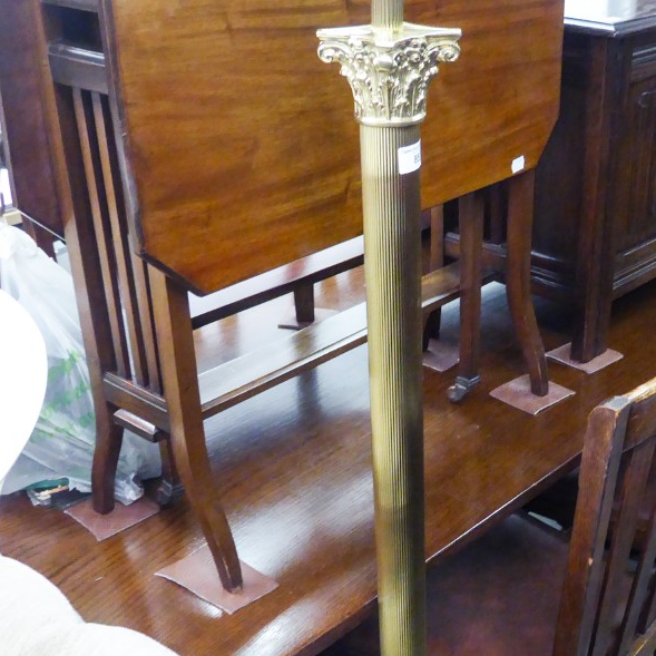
distance camera to the plastic bag = 6.7 feet
